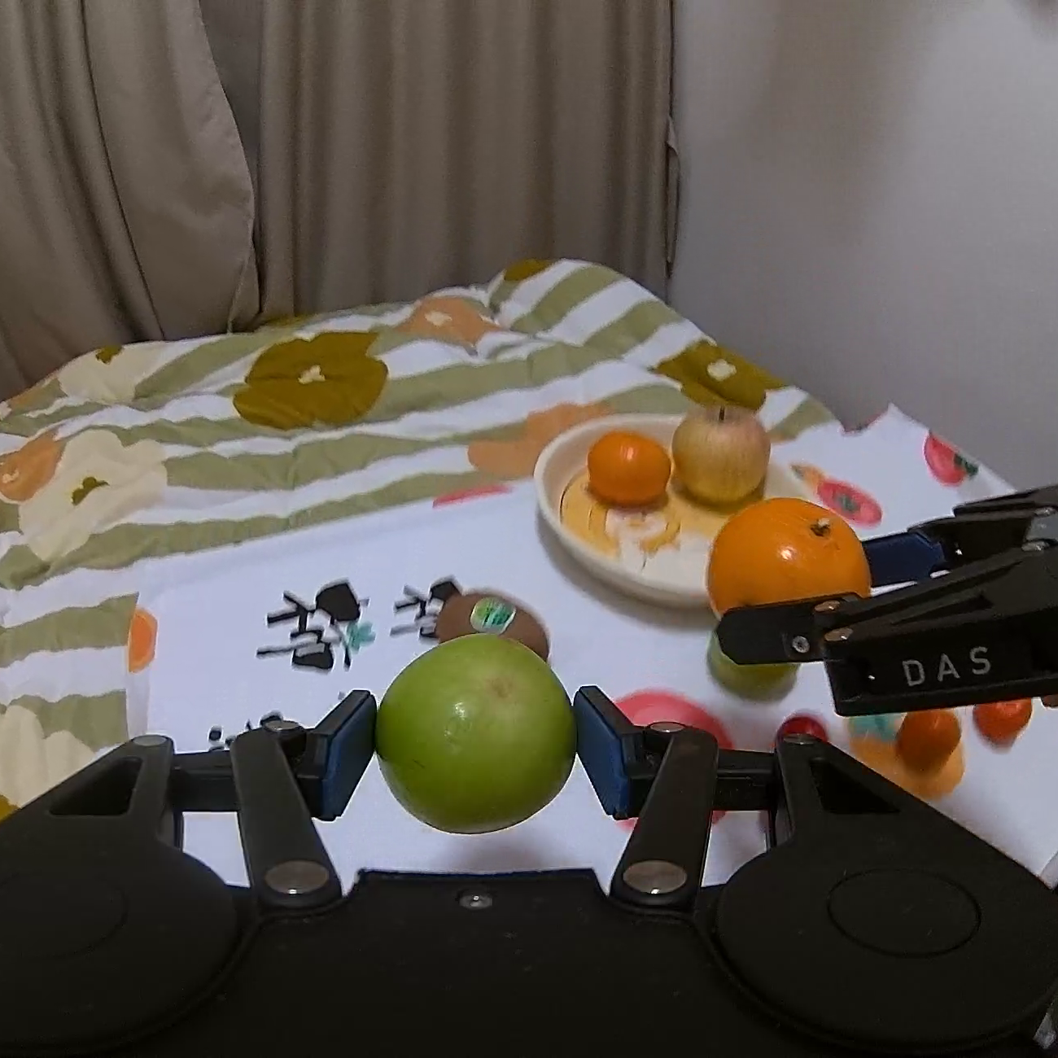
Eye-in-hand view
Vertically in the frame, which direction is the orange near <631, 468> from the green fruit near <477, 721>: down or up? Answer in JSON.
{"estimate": "up"}
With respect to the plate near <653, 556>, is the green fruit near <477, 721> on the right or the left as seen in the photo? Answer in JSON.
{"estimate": "left"}
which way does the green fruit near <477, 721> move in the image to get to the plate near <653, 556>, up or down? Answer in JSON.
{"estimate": "up"}
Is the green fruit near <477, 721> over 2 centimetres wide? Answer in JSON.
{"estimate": true}
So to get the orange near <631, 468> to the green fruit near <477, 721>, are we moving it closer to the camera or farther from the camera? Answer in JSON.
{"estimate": "closer"}
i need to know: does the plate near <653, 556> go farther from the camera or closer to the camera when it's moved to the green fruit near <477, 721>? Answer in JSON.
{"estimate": "closer"}
